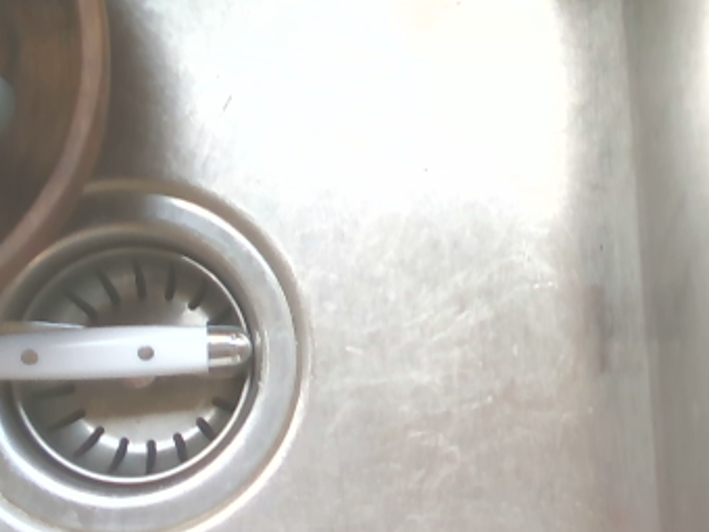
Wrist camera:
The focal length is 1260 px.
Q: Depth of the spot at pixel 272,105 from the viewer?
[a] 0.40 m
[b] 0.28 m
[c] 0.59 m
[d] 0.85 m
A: [a]
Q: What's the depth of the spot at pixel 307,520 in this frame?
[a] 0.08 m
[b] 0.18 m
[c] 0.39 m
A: [c]
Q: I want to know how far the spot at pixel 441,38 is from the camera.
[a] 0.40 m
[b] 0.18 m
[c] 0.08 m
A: [a]
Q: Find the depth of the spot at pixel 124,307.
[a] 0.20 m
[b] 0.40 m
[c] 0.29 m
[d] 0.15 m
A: [b]
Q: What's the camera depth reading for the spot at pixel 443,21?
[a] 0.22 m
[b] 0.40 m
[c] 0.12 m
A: [b]
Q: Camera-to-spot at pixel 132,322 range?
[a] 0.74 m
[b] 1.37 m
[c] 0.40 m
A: [c]
